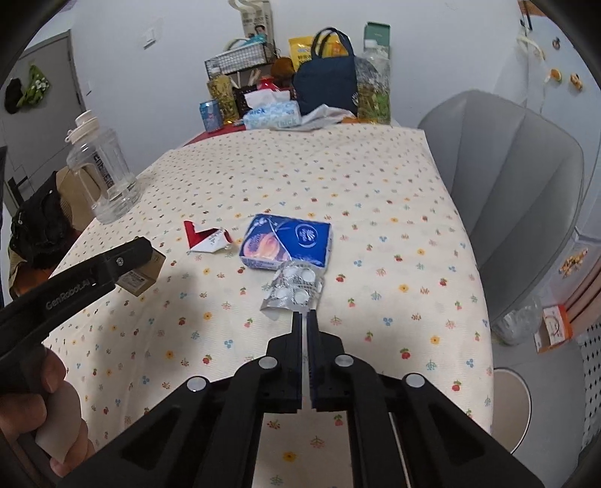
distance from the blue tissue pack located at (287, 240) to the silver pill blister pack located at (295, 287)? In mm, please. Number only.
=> 52
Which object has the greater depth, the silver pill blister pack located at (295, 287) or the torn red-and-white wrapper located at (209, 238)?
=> torn red-and-white wrapper
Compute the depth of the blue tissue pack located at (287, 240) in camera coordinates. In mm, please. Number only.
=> 196
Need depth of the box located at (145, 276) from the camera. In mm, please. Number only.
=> 144
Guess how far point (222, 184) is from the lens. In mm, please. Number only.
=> 336
